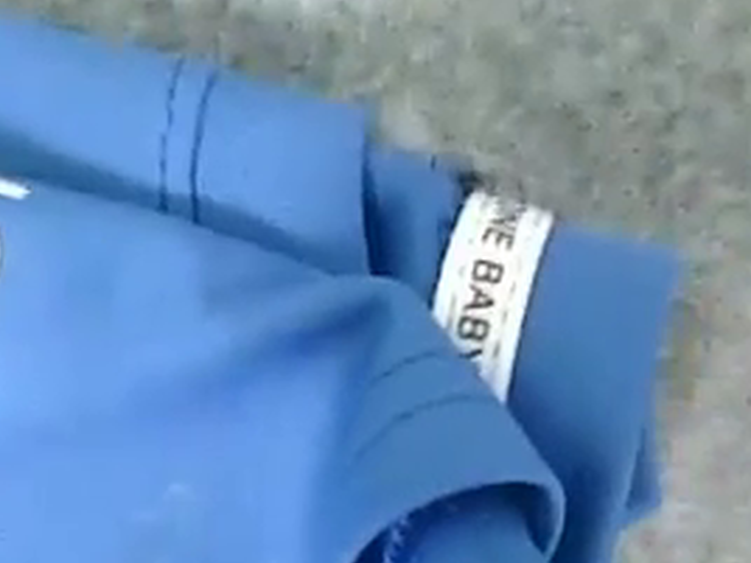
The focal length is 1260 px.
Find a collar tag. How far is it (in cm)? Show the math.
Position in the image: (497, 281)
Edge pixels: (437, 280), (527, 304)
Span in the image = sqrt((527 - 437)^2 + (304 - 280)^2) = 93 px
Actual span: about 1.2 cm
Distance from the camera = focal length * actual span / span in the image = 1260 * 1.2 / 93 = 16.3 cm
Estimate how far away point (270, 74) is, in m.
0.17
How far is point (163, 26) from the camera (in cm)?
16.8
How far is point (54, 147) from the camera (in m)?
0.16
